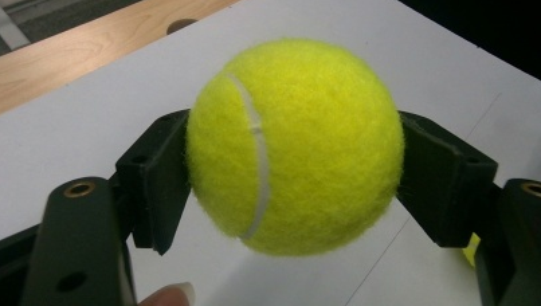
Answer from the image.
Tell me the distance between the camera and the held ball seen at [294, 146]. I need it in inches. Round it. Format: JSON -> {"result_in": 2}
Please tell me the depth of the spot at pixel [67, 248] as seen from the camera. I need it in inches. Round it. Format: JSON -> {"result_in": 2}
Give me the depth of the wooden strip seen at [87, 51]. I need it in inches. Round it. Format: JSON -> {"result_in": 13}
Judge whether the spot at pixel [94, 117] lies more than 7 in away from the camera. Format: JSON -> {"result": true}
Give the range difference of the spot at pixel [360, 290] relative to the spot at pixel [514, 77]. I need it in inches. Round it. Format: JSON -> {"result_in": -6}
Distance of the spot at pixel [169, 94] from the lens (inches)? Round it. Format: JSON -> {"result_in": 11}
